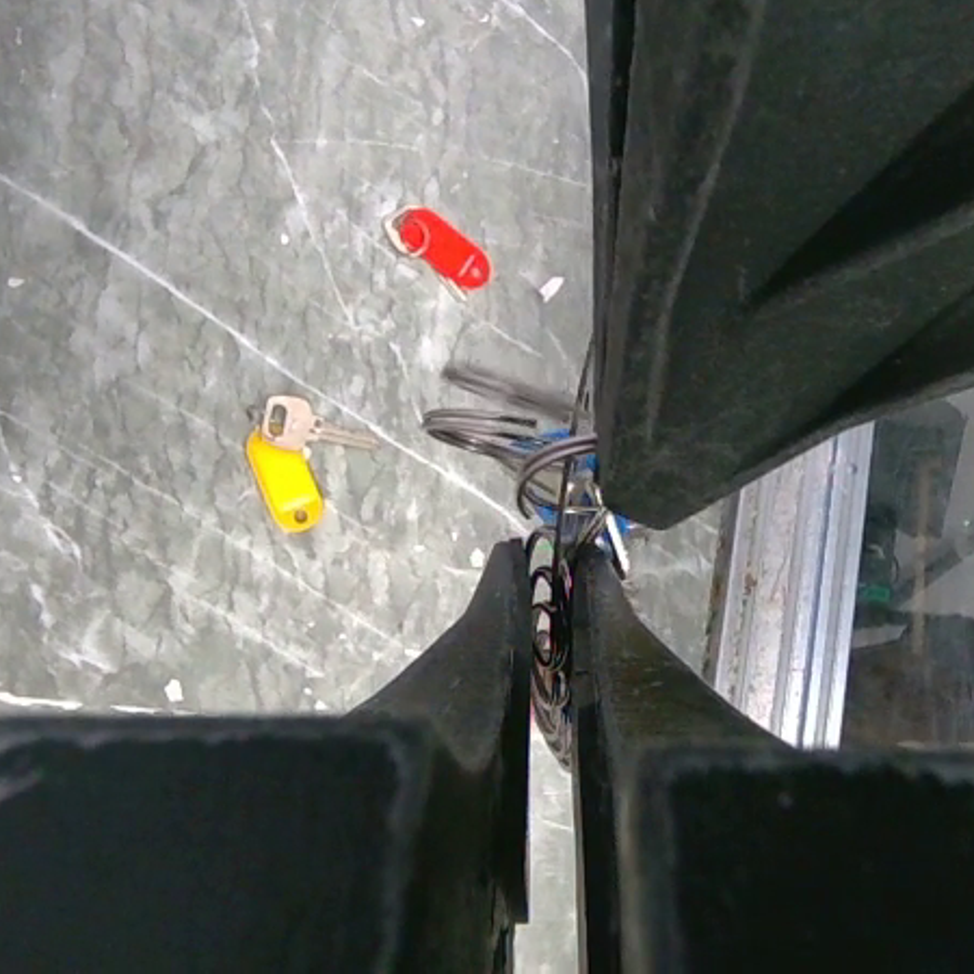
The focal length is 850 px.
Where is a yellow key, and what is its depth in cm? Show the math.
Location: (282, 475)
Edges: (271, 443), (306, 530)
Apparent size = √((306 − 271)² + (530 − 443)²) = 94 px
True size ≈ 4.1 cm
Distance from the camera = focal length × true size / apparent size = 850 × 4.1 / 94 = 37.1 cm
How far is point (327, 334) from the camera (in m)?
0.389
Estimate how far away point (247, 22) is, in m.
0.386
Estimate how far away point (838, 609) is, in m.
0.496
